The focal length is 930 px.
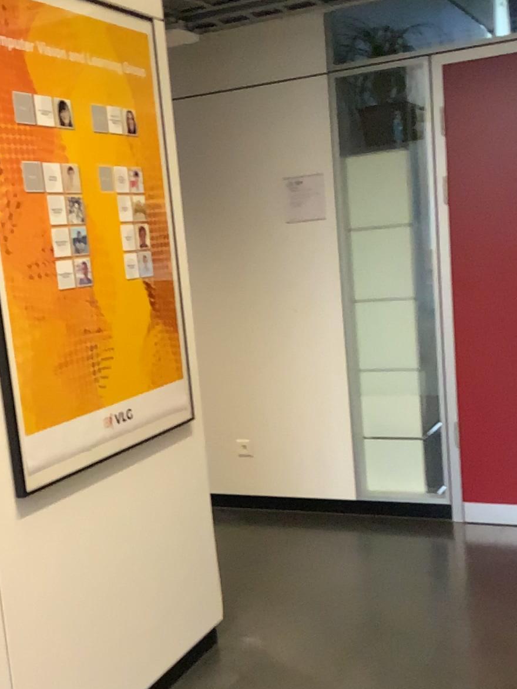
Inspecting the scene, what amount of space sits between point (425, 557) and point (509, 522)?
518mm

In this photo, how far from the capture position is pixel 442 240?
14.1ft

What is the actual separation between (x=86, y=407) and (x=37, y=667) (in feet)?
2.29

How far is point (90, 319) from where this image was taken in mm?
2612

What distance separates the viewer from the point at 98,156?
2679 millimetres

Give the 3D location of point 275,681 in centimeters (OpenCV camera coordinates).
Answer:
(5, 110, 301)

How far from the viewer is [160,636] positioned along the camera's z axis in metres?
2.95

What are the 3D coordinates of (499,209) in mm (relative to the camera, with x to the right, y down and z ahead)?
(1073, -599, 4197)

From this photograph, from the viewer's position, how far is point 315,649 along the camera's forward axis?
3207 millimetres

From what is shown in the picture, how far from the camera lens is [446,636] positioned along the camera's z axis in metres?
3.23

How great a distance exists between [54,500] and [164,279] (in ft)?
2.86

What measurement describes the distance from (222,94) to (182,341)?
6.51 feet

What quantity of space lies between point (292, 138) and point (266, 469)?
1679mm

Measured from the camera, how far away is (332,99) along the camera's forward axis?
446 cm

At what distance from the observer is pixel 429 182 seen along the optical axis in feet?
14.3

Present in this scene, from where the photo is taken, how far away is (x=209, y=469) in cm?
491

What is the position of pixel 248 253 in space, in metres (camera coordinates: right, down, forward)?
(-0.05, -0.46, 4.74)
